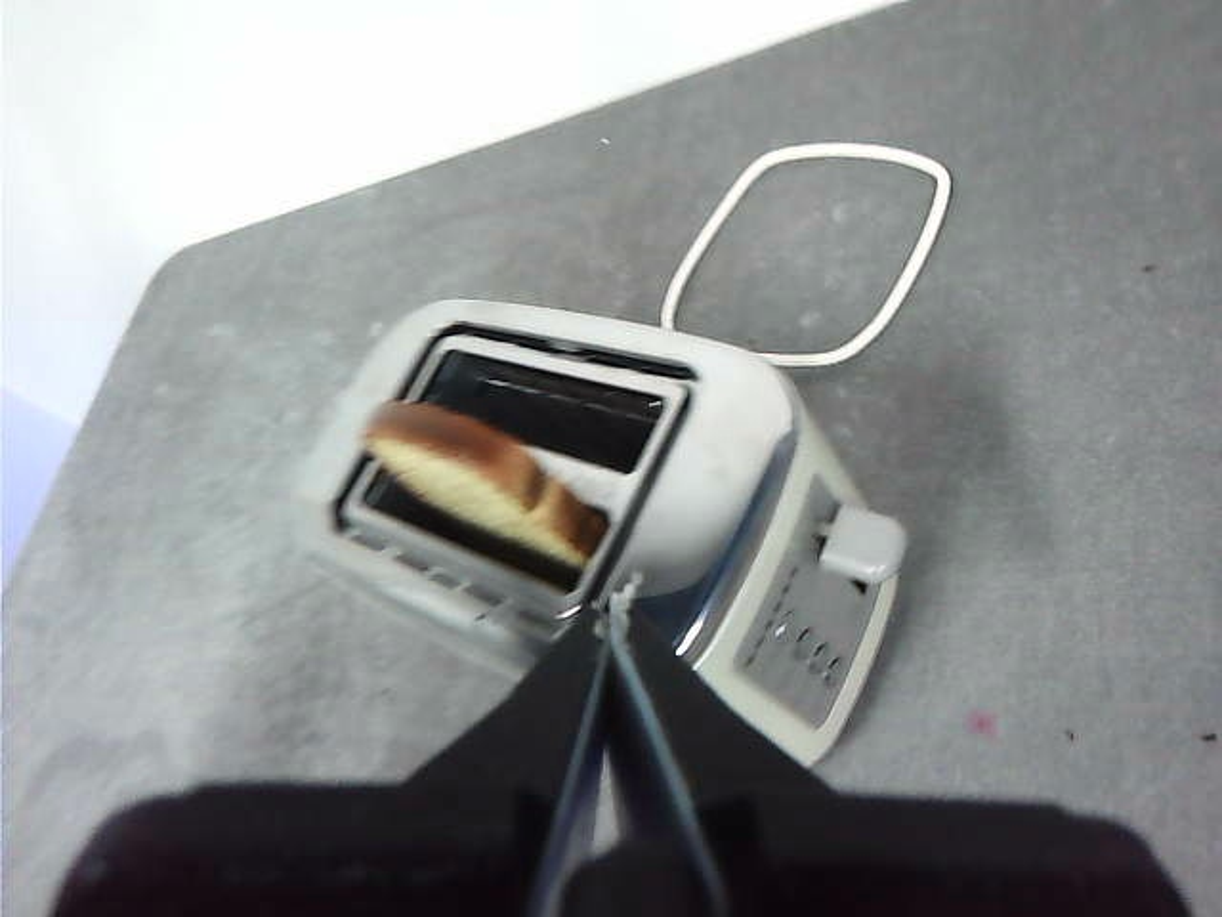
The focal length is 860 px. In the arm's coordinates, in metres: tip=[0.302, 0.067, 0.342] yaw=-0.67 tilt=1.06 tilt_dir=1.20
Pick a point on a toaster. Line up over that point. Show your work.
Toaster: pixel (745, 543)
Spot straight below the gripper: (975, 913)
Gap right in the image ≈ -0.028 m
Gap up in the image ≈ 0.096 m
Image right, in the arm's axes = (cos(yaw), sin(yaw)) = (cos(-0.67), sin(-0.67)) = (0.784, -0.621)
Image up, in the arm's axes = (-sin(yaw), cos(yaw)) = (0.621, 0.784)
Move = gap right · image right + gap up · image up = -0.028 · (0.784, -0.621) + 0.096 · (0.621, 0.784) = (0.038, 0.093) m
Goal = tip + move = (0.302, 0.067) + (0.038, 0.093) = (0.340, 0.160) m
Length of the move = √(0.038² + 0.093²) = 0.100 m
Lined up already (within 0.02 m)? 0.100 ≥ 0.02, so no
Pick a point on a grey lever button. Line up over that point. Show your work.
Grey lever button: pixel (863, 549)
Spot straight below the gripper: (975, 913)
Gap right in the image ≈ 0.005 m, after correcting for the viewing angle (in raw pixels, the point is left of the landing spot)
Gap up in the image ≈ 0.106 m
Image right, in the arm's axes = (cos(yaw), sin(yaw)) = (cos(-0.67), sin(-0.67)) = (0.784, -0.621)
Image up, in the arm's axes = (-sin(yaw), cos(yaw)) = (0.621, 0.784)
Move = gap right · image right + gap up · image up = 0.005 · (0.784, -0.621) + 0.106 · (0.621, 0.784) = (0.070, 0.080) m
Goal = tip + move = (0.302, 0.067) + (0.070, 0.080) = (0.372, 0.147) m
Length of the move = √(0.070² + 0.080²) = 0.106 m
Lined up already (within 0.02 m)? 0.106 ≥ 0.02, so no
